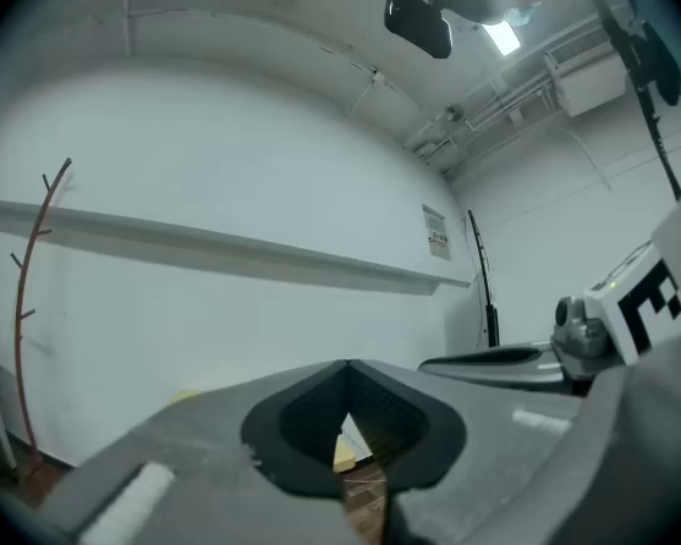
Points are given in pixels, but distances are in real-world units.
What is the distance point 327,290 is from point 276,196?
61.8 centimetres

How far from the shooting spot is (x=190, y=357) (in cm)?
68.5

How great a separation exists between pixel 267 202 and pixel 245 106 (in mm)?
878

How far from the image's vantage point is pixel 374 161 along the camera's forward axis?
1.45m

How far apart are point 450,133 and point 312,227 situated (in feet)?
6.55

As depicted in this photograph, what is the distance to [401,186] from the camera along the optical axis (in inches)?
60.82

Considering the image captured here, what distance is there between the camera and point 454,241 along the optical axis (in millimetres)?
1781

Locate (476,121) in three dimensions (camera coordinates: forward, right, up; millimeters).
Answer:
(1371, 1486, 1627)

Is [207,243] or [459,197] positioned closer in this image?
[207,243]

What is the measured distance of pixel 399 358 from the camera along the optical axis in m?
1.25

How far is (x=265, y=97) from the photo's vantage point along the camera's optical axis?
1.07 metres

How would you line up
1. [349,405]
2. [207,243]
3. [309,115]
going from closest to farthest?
[349,405] < [207,243] < [309,115]

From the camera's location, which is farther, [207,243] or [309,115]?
[309,115]

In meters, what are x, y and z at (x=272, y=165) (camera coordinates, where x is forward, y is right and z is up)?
(0.957, -0.407, 0.632)

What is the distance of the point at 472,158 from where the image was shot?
180.0 centimetres

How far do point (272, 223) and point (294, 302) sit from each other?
443 mm

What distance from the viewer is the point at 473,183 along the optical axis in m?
1.88

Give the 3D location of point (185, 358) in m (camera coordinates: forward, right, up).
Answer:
(0.672, -0.721, -0.412)

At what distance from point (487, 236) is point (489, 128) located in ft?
4.55

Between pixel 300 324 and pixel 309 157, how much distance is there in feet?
3.54

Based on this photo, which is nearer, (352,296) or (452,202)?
(352,296)

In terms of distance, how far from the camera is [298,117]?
1163mm

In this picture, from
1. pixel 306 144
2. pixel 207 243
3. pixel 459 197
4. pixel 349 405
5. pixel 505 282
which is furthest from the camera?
pixel 459 197
